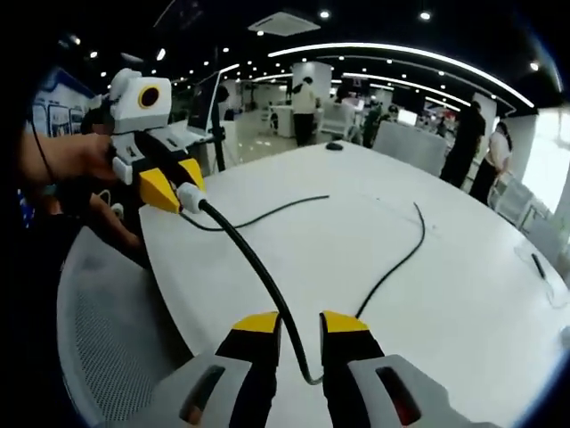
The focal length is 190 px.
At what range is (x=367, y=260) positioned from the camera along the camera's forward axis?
1.155 ft

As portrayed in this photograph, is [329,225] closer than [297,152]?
Yes

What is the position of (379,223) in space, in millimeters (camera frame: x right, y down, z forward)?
(225, 5, 452)

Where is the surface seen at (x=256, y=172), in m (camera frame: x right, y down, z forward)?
(-0.137, -0.181, 0.670)

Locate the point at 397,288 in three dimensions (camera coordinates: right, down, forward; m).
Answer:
(0.194, 0.124, 0.296)

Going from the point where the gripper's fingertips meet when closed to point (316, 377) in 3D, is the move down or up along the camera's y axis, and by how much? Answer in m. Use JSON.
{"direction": "down", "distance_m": 0.142}

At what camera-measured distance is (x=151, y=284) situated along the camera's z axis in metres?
0.284

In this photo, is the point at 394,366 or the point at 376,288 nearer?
the point at 394,366

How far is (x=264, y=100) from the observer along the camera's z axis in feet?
16.260

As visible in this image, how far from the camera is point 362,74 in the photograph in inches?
174.49

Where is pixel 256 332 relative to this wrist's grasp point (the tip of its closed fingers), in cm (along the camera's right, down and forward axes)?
(-2.2, -0.9, -4.8)

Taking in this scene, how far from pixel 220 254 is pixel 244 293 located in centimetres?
10.6

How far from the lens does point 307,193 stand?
1.812 ft

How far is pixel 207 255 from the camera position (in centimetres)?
34.5

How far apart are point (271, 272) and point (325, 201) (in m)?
0.276

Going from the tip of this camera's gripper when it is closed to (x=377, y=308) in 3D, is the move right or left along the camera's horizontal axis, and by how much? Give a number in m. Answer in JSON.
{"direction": "right", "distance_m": 0.135}

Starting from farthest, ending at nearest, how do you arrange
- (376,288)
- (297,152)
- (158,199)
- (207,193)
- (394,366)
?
1. (297,152)
2. (207,193)
3. (376,288)
4. (158,199)
5. (394,366)

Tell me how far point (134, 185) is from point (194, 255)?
0.834 feet

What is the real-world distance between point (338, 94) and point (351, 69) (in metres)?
3.209

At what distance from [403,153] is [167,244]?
4.019 ft

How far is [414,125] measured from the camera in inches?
102.09

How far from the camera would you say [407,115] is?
2.574 m

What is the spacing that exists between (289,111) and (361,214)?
390.9cm

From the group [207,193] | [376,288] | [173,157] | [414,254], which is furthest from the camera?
[207,193]

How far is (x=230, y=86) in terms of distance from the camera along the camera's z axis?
4.530 m

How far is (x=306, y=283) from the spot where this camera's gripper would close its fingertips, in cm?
19.1
